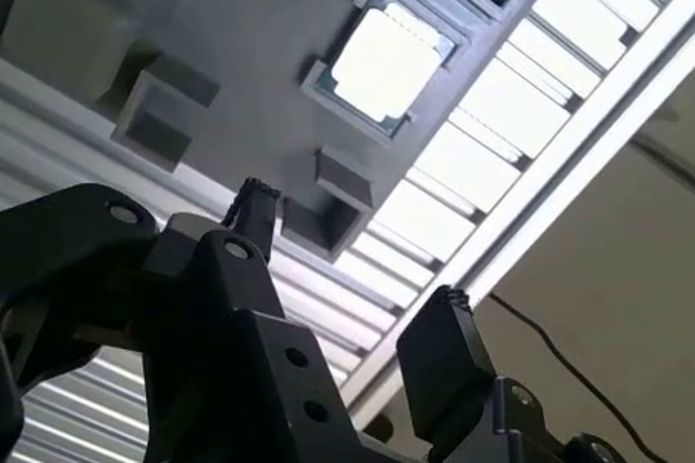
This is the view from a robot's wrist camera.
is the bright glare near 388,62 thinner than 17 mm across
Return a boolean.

False

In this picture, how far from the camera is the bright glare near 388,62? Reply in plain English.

Somewhere near 289 mm.

